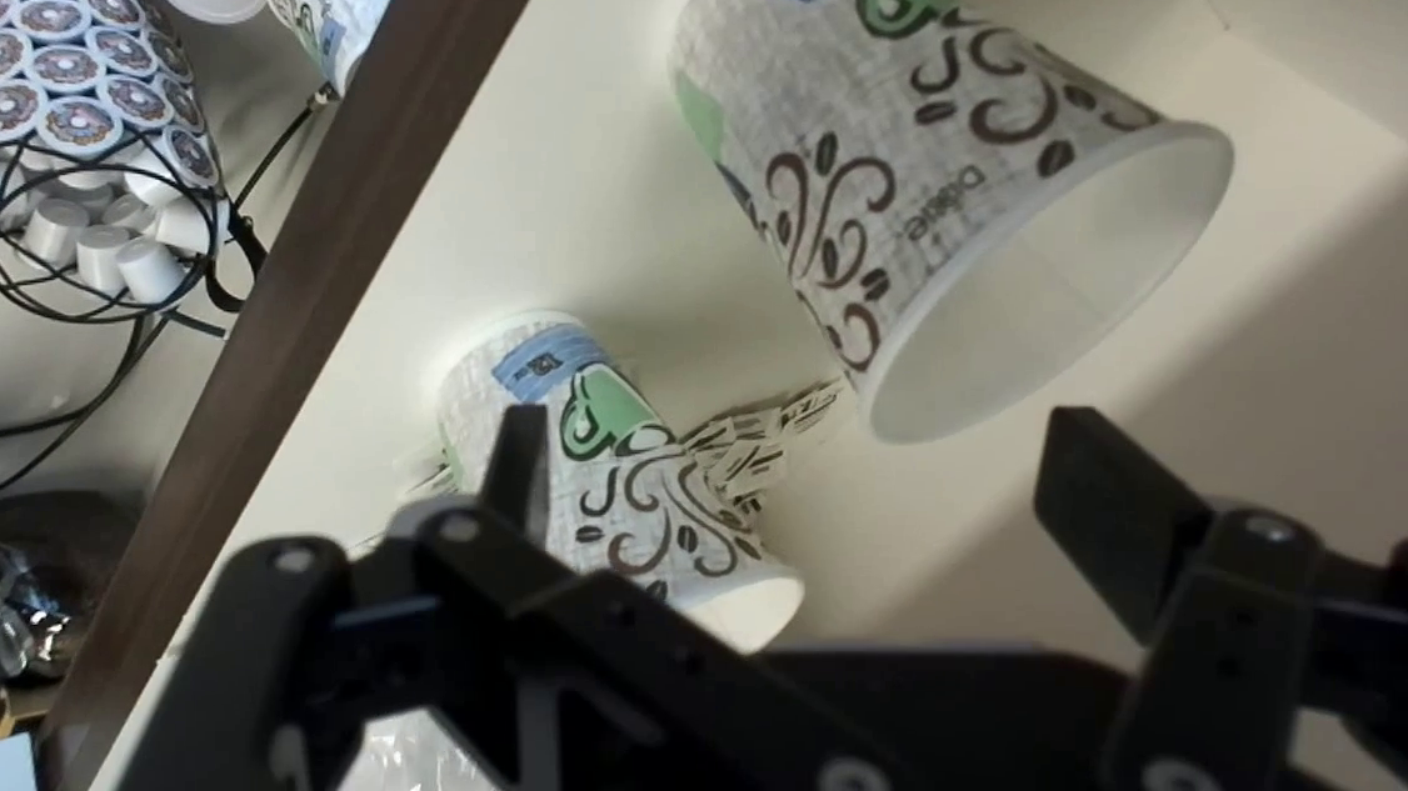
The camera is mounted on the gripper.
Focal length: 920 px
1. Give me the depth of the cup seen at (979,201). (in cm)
Looks like 16.1 cm.
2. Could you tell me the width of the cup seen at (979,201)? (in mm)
72 mm, roughly.
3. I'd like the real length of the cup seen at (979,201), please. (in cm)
close to 11.8 cm
